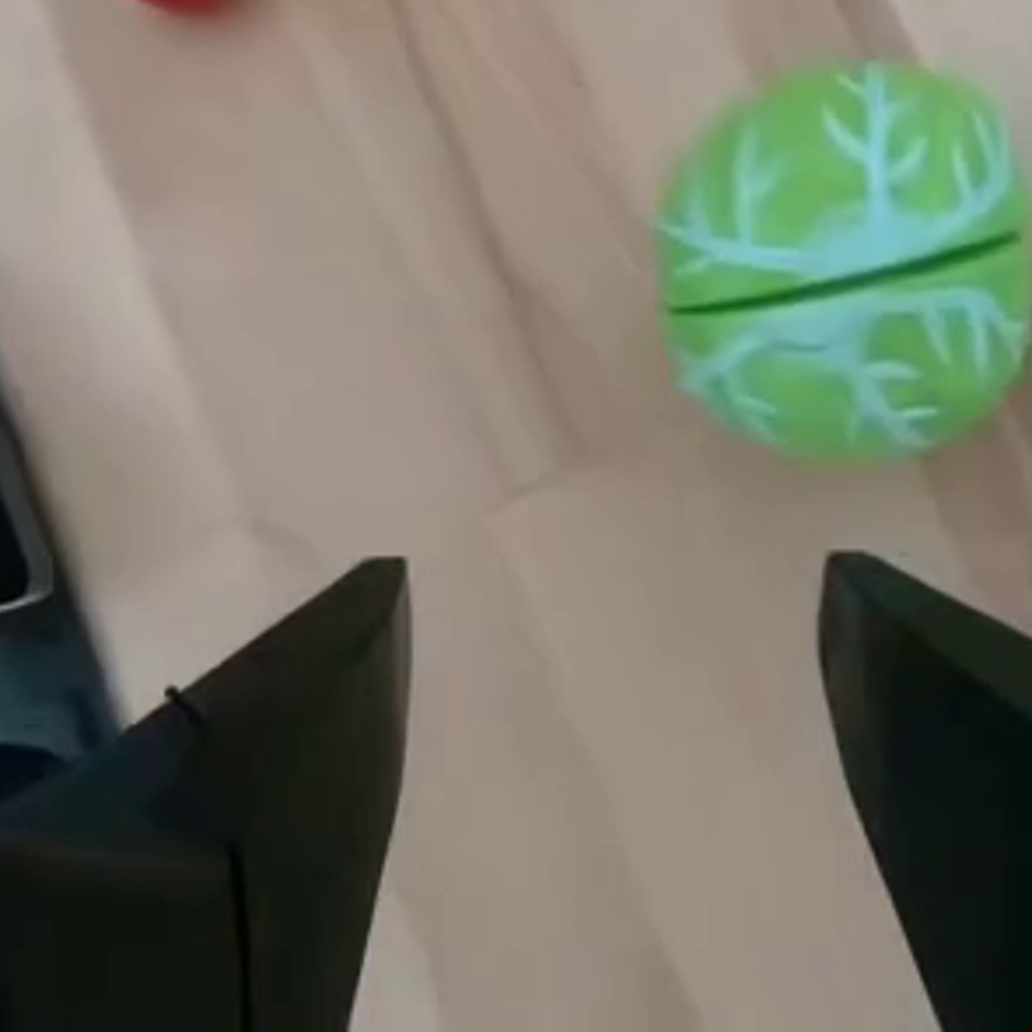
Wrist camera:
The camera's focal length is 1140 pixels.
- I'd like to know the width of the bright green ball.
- About 1.8 in.
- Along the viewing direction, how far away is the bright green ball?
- About 5.3 in.
